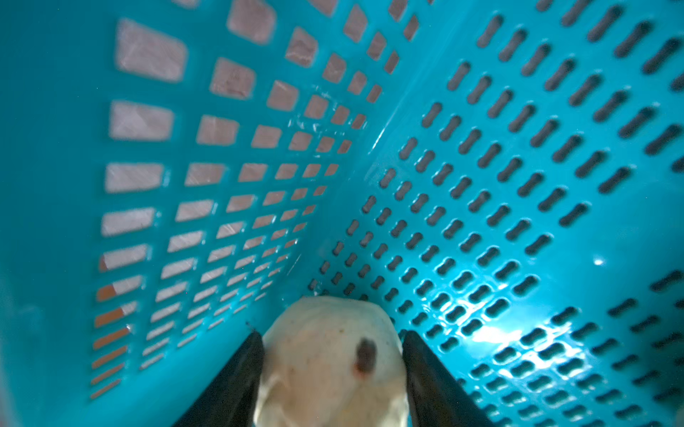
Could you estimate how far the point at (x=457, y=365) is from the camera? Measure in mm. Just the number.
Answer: 126
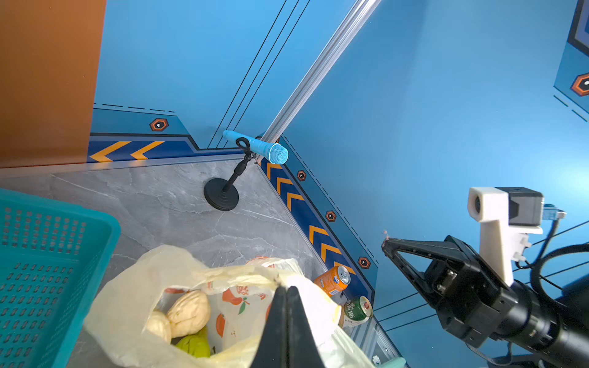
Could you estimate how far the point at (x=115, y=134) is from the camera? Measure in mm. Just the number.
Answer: 492
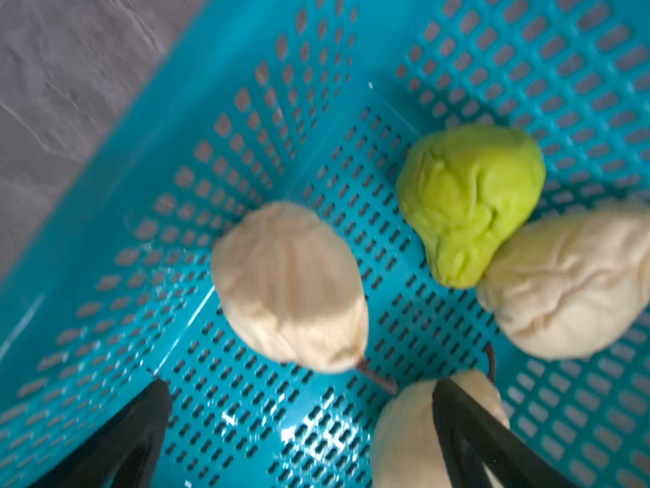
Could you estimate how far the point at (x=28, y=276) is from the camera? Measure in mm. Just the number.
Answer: 68
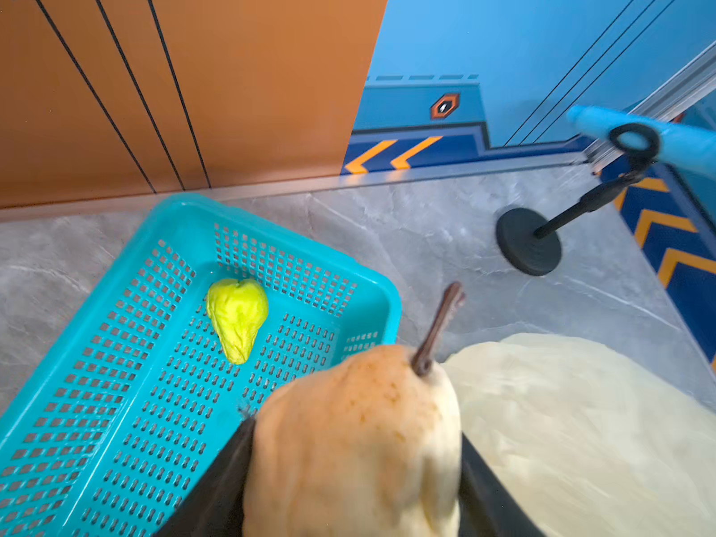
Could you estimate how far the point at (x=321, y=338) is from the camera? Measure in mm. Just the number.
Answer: 383
